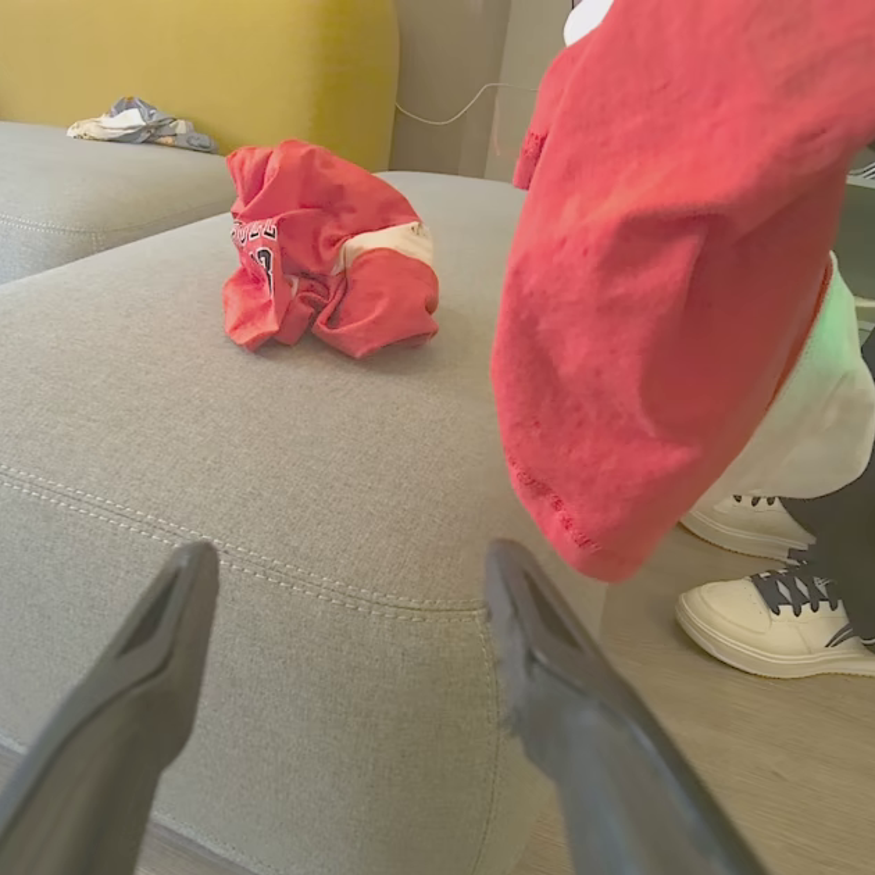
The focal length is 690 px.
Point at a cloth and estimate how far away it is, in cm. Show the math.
Position in the image: (335, 275)
Edges: (236, 246), (432, 252)
Span in pixels = √((432 − 236)² + (252 − 246)²) = 196 px
Real span ≈ 12.9 cm
Depth = focal length × real span ÷ span in pixels = 690 × 12.9 ÷ 196 = 45.4 cm
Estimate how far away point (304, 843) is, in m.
0.380
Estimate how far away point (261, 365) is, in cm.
43.5
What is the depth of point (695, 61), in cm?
16.8
